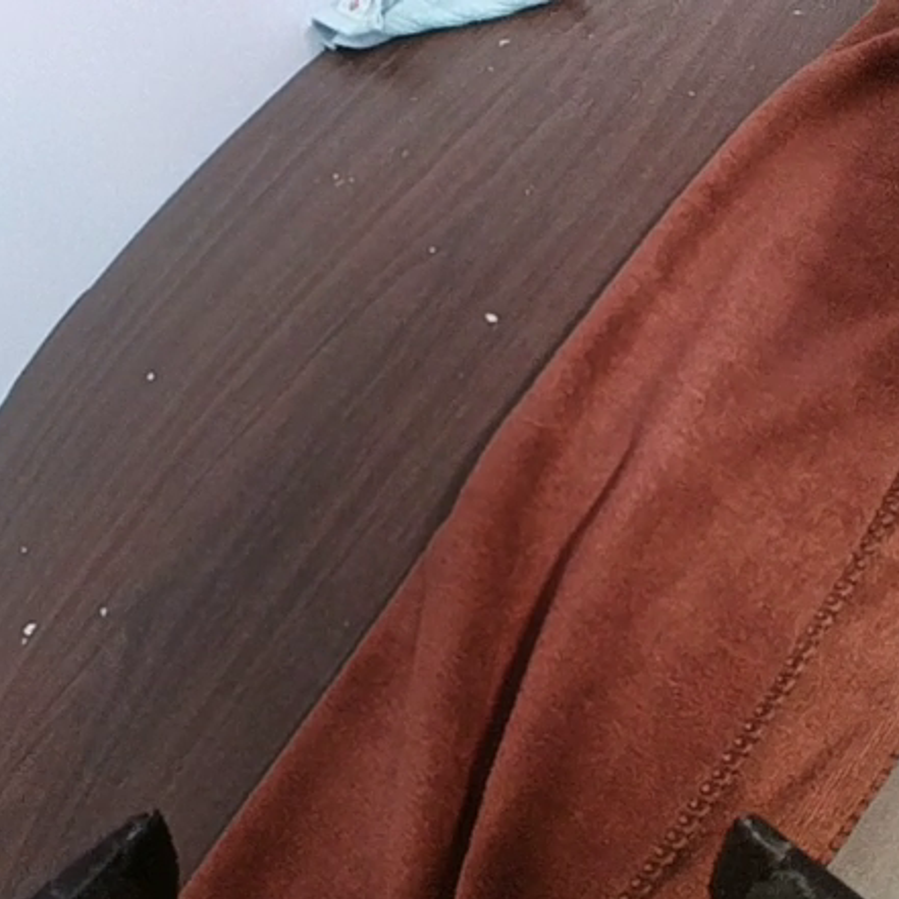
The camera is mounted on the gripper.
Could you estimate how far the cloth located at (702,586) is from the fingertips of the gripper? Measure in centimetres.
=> 11 cm from the fingertips.
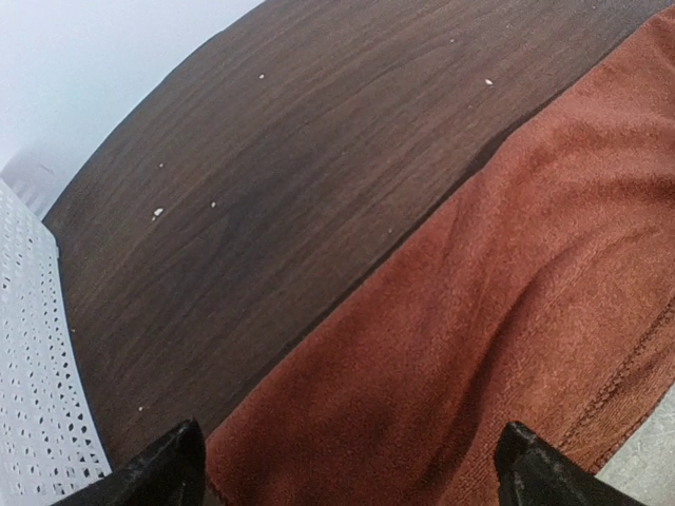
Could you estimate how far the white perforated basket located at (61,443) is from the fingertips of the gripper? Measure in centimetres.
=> 18 cm from the fingertips.
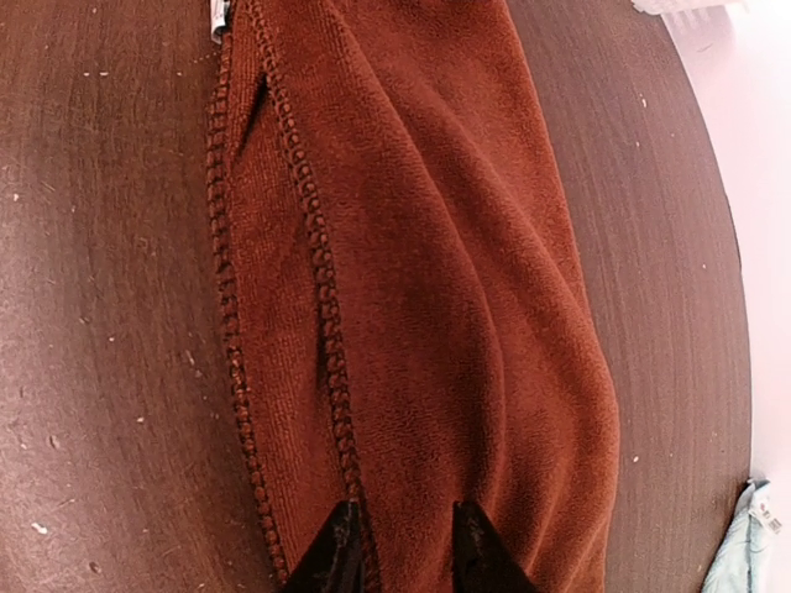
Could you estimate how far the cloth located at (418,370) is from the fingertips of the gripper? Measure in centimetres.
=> 5 cm from the fingertips.
